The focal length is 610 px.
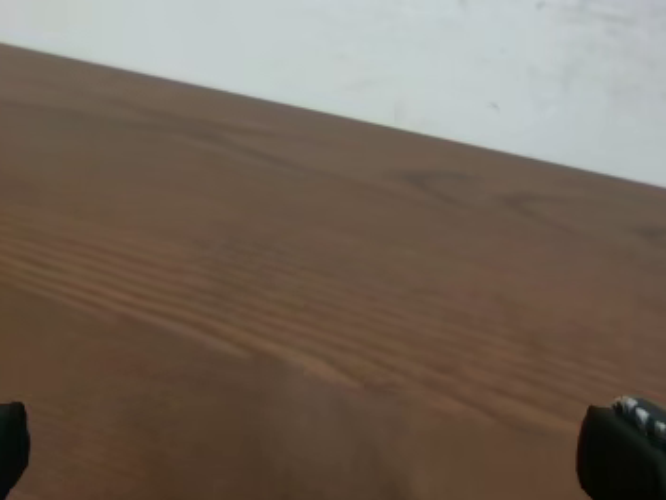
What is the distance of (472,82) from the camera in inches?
22.78

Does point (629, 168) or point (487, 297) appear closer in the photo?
point (487, 297)

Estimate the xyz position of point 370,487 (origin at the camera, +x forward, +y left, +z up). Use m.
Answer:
(0.282, -0.017, -0.107)

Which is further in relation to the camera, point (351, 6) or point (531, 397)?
point (351, 6)

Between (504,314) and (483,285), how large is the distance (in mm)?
28

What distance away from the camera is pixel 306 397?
319mm

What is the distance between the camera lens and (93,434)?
0.919 ft

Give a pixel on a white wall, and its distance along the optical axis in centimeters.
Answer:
(455, 8), 54.7 centimeters

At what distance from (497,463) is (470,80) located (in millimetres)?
384

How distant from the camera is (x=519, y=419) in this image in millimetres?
329

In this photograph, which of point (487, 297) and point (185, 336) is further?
point (487, 297)

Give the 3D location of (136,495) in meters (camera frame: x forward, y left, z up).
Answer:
(0.260, 0.083, -0.103)

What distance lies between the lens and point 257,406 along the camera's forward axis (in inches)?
12.14

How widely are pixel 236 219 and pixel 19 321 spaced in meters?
0.17

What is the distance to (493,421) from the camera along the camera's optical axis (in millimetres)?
325

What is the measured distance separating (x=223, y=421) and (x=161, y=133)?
0.32 metres

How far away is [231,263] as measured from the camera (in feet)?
1.31

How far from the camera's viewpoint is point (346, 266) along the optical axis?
1.363 ft
